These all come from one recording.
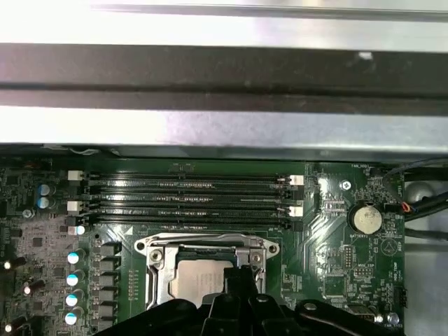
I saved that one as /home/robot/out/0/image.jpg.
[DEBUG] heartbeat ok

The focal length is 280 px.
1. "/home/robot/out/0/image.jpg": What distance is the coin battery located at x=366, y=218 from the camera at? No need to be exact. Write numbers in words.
eight inches
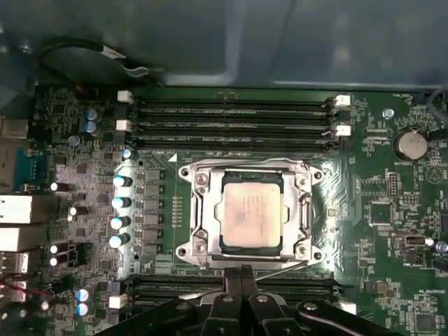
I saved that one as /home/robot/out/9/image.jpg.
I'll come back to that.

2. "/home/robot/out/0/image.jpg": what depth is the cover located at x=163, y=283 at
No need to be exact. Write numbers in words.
eight inches
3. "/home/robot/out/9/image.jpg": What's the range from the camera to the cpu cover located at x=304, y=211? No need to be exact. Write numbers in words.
seven inches
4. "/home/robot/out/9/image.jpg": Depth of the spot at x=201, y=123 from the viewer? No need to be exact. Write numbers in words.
eight inches
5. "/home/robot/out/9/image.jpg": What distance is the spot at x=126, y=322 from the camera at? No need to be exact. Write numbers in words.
four inches
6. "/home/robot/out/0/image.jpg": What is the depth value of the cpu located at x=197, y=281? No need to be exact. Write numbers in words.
seven inches
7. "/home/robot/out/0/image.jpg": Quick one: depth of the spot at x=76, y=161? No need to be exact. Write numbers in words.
eight inches
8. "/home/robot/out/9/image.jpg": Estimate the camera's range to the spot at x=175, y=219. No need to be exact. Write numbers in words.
eight inches
